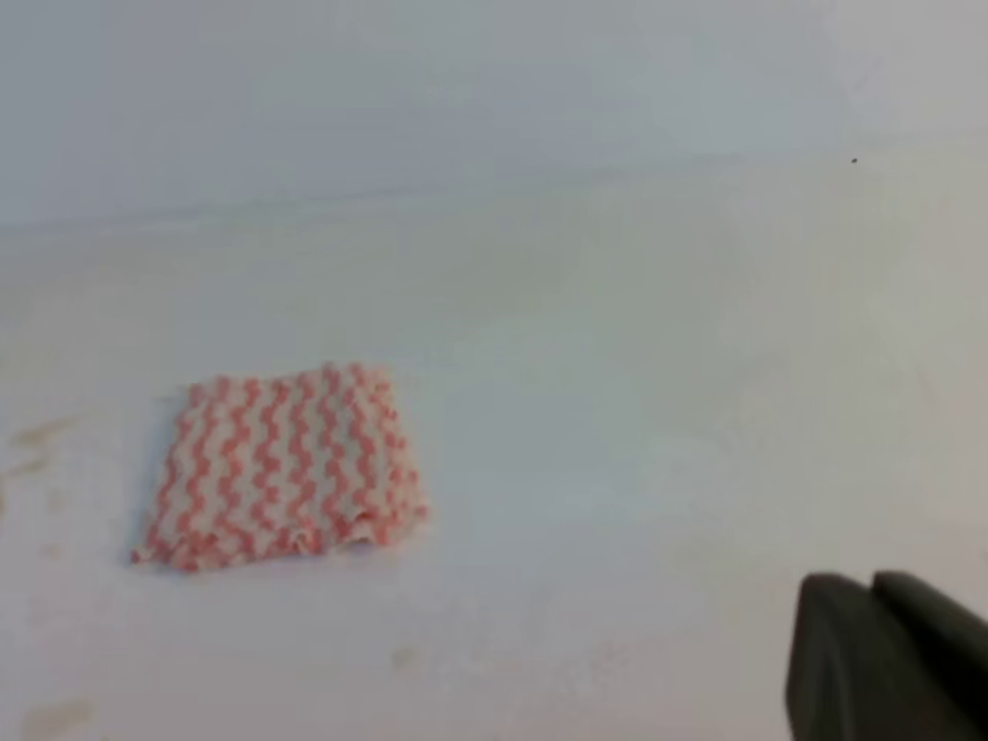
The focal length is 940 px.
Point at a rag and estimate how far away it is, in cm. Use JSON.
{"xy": [281, 460], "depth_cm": 37.2}
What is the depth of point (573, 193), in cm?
55.4
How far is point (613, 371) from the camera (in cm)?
42.5
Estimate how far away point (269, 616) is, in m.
0.321
